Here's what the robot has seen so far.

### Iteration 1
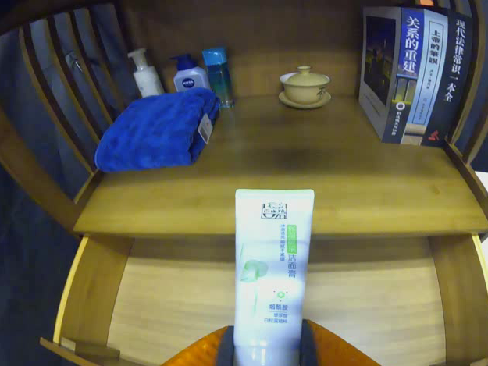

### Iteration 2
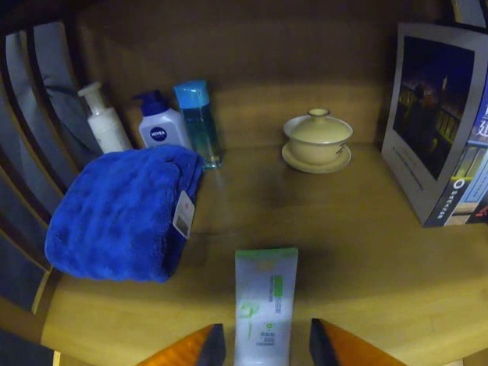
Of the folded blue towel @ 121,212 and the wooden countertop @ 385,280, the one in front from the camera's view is the wooden countertop.
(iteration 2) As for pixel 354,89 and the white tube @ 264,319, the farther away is pixel 354,89.
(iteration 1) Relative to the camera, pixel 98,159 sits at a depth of three hundred sixty-seven millimetres.
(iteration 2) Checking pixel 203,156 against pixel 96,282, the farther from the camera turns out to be pixel 203,156.
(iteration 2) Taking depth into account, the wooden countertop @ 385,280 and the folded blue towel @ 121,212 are two hundred eighty-two millimetres apart.
